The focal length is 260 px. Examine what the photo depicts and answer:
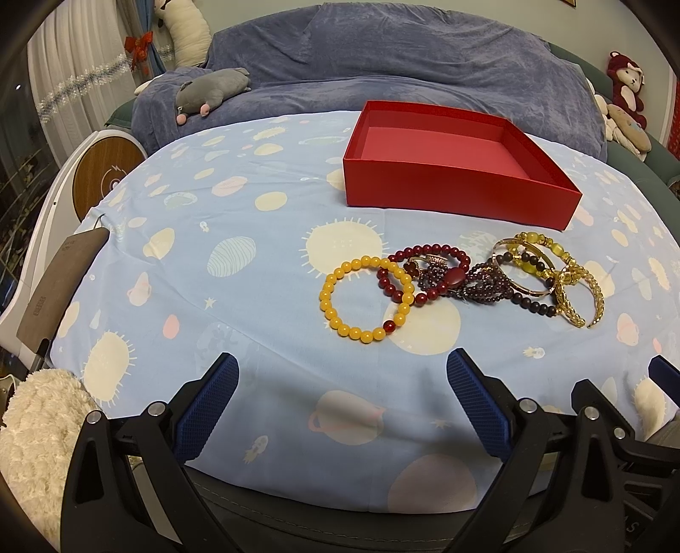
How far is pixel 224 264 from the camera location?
0.204m

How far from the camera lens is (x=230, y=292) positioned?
7.27 inches

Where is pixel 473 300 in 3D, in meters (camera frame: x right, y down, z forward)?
(0.092, 0.016, 0.166)

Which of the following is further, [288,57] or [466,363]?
[288,57]

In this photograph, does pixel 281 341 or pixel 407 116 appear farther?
pixel 407 116

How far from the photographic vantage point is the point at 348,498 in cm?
9.3

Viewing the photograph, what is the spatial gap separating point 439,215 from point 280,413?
20.5 cm

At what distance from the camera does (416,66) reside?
909 millimetres

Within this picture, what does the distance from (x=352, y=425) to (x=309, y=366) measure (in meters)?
0.043

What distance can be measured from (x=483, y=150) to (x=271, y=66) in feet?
4.463

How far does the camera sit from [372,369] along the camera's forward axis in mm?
142

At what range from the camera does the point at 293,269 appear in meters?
0.196

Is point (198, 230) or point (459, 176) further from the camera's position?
point (198, 230)

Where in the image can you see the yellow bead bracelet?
(368, 300)

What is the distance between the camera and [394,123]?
371mm

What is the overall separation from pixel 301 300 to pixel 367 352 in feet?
0.190

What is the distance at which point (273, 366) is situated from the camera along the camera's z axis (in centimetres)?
14.5

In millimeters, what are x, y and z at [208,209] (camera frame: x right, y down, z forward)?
(-149, -75, 263)
